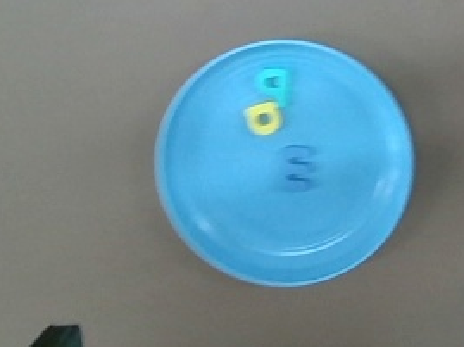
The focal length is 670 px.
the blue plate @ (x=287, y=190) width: 199 millimeters
